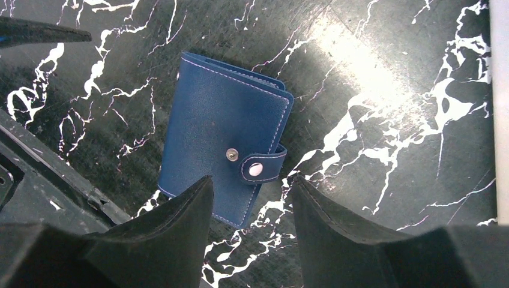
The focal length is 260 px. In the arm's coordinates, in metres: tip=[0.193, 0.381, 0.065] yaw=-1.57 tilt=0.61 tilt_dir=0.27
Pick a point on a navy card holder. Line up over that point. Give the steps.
Navy card holder: at (232, 103)
Spot straight below the gripper: (245, 169)
Error right in the image: about -0.011 m
Error up in the image: about 0.039 m
Image right, in the arm's axes = (cos(yaw), sin(yaw)) = (cos(-1.57), sin(-1.57)) = (0.001, -1.000)
Image up, in the arm's axes = (-sin(yaw), cos(yaw)) = (1.000, 0.001)
Move = error right * image right + error up * image up = -0.011 * (0.001, -1.000) + 0.039 * (1.000, 0.001) = (0.039, 0.011) m
Goal = tip + move = (0.193, 0.381) + (0.039, 0.011) = (0.232, 0.392) m
Length of the move = sqrt(0.039^2 + 0.011^2) = 0.041 m
Lined up already (within 0.02 m)? 0.041 >= 0.02, so no
